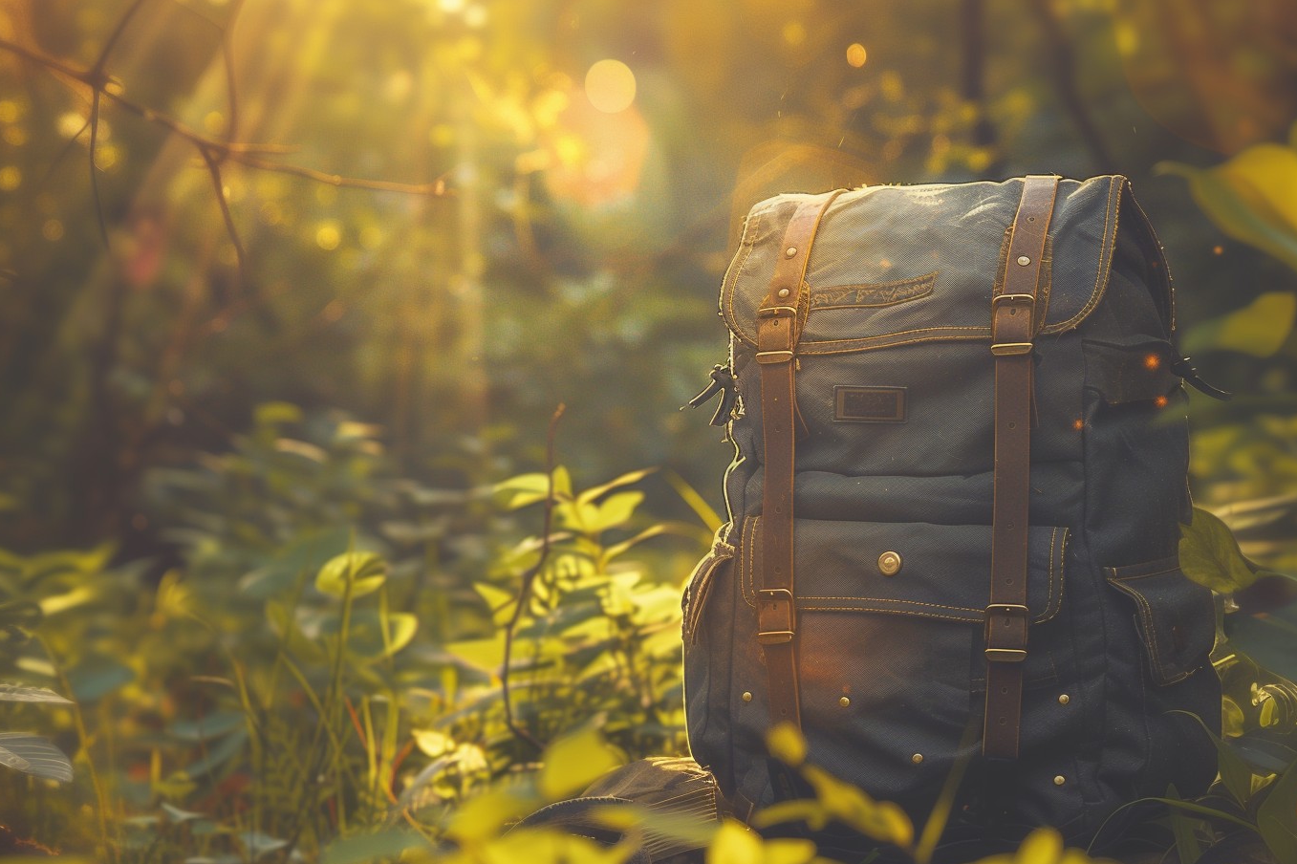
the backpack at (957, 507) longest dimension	47.7 cm
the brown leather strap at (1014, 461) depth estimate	112.4 cm
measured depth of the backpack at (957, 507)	114.4 cm
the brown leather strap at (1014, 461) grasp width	2.6 cm
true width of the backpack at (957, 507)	33.3 cm
